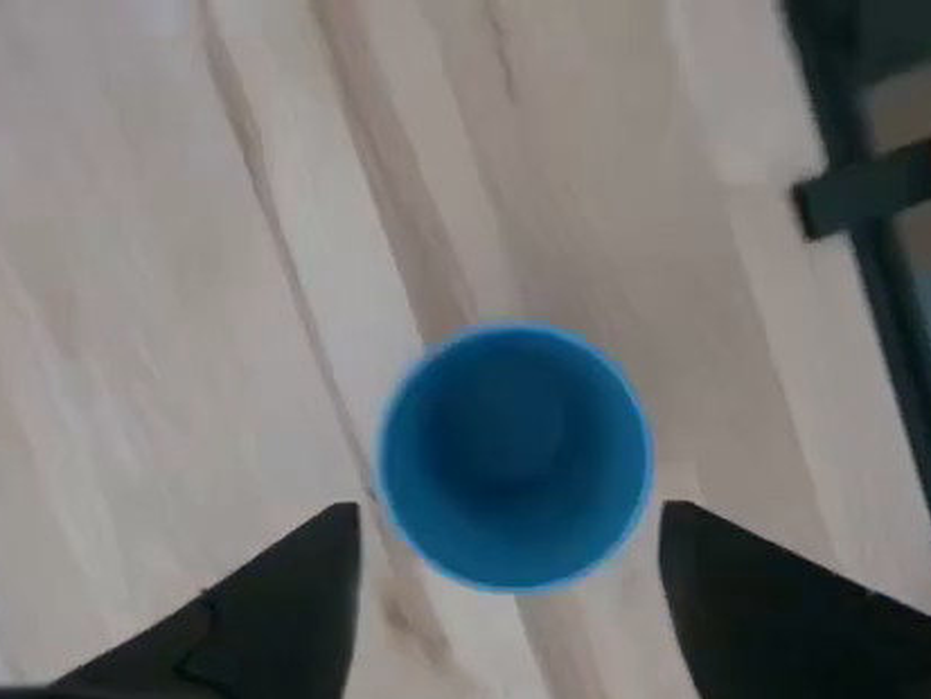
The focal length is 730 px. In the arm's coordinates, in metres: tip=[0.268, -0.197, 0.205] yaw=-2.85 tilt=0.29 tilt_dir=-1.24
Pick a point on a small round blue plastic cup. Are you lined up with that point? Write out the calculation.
Small round blue plastic cup: at (515, 465)
Where the gripper would land: (478, 427)
Error right in the picture ≈ 0.017 m
Error up in the picture ≈ -0.018 m
Picture right, in the arm's axes = (cos(yaw), sin(yaw)) = (cos(-2.85), sin(-2.85)) = (-0.958, -0.287)
Picture up, in the arm's axes = (-sin(yaw), cos(yaw)) = (0.287, -0.958)
Move = error right × picture right + error up × picture up = 0.017 × (-0.958, -0.287) + (-0.018) × (0.287, -0.958) = (-0.021, 0.012) m
New position = tip + move = (0.268, -0.197) + (-0.021, 0.012) = (0.247, -0.185) m
Length of the move = √((-0.021)² + 0.012²) = 0.024 m
Lined up (within 0.02 m)? 0.024 ≥ 0.02, so no
